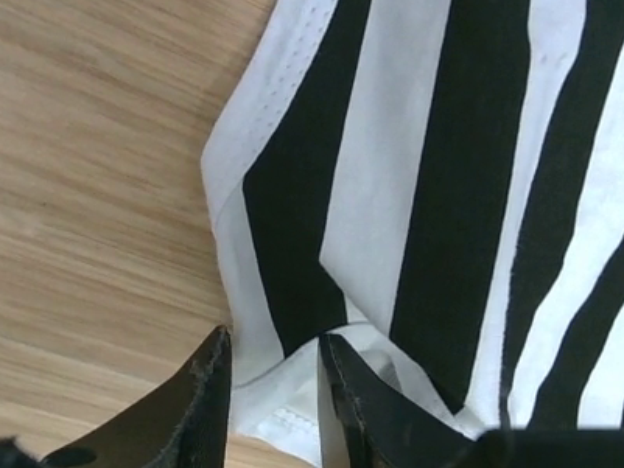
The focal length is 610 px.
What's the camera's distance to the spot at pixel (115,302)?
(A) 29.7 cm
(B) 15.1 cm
(B)
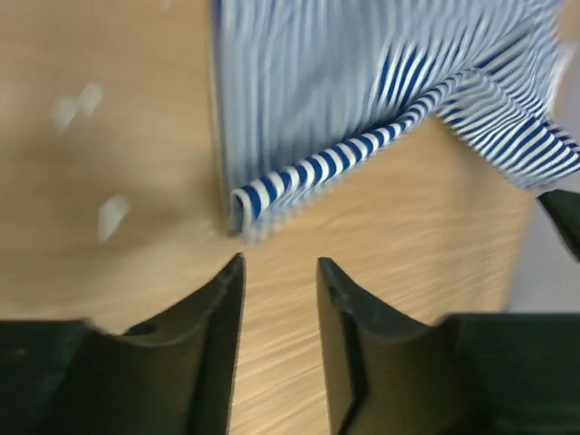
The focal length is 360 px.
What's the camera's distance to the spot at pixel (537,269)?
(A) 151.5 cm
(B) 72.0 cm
(B)
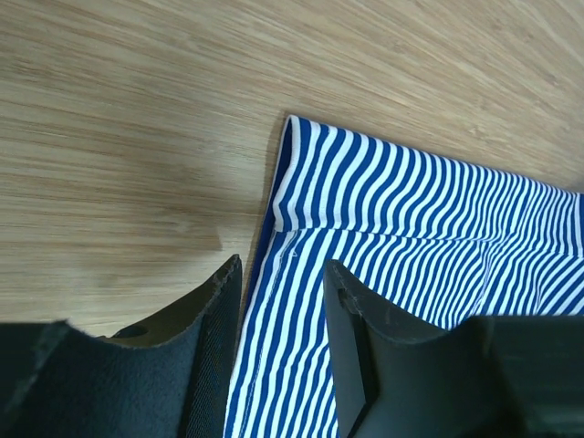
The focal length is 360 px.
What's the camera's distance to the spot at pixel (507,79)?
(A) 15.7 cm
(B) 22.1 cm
(B)
